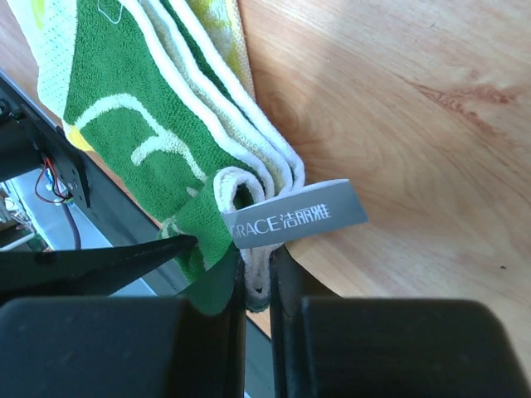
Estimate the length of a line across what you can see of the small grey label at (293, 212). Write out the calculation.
Physical span ≈ 1.5 cm
Endpoints: (289, 195), (300, 237)
Apparent span = √((300 - 289)² + (237 - 195)²) = 43 px
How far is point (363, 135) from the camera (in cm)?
10.9
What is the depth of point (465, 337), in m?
0.031
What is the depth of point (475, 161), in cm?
9.0
